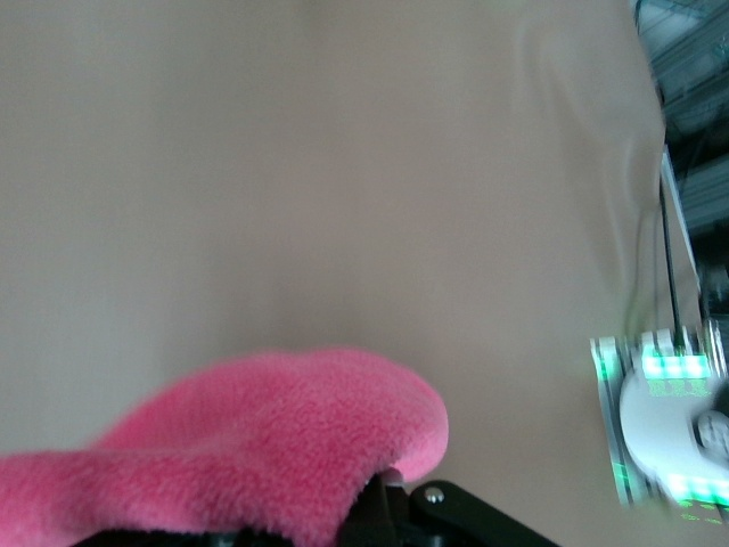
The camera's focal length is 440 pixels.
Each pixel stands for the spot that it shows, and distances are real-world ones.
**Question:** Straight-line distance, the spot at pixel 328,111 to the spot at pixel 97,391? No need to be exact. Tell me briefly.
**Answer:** 364 mm

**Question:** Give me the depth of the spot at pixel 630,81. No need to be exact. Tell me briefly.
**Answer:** I'd estimate 746 mm.

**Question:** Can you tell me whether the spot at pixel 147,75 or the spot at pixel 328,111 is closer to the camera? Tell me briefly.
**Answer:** The spot at pixel 147,75 is closest.

